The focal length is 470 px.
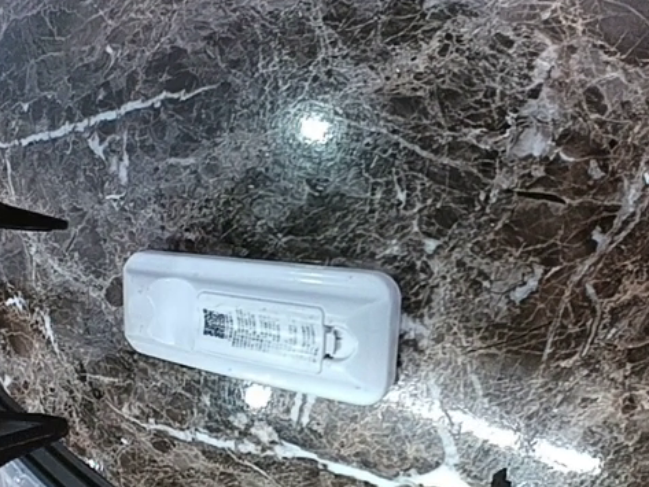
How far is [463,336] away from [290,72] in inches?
4.97

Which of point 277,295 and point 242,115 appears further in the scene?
point 242,115

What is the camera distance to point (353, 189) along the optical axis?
0.178 m

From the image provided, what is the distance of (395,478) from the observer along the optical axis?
0.175 m

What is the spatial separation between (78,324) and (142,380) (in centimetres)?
5.9

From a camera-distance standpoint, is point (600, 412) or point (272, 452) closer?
point (600, 412)

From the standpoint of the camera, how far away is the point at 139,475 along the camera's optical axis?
0.239 meters

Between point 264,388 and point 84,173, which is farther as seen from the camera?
point 84,173

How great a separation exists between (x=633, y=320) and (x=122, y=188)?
23.8 centimetres

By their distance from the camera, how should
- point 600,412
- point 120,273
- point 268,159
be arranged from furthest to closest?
point 120,273 → point 268,159 → point 600,412

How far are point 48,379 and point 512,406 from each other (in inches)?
11.19

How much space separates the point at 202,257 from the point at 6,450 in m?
0.126

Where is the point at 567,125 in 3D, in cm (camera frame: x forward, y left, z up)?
(14.5, -8.3, 4.2)

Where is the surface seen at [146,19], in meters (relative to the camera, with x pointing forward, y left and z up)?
(0.222, 0.096, 0.121)

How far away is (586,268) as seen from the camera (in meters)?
0.144

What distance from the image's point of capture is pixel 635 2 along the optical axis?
0.130m

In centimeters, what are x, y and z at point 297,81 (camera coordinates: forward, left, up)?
(18.7, 1.2, 6.7)

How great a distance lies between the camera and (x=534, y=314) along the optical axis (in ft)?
0.498

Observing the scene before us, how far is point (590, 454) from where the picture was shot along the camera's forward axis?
142 mm

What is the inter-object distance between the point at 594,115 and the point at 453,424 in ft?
0.409

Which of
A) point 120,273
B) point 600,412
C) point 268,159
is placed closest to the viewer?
point 600,412

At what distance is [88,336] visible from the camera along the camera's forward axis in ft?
0.815

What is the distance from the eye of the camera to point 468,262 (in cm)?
16.1
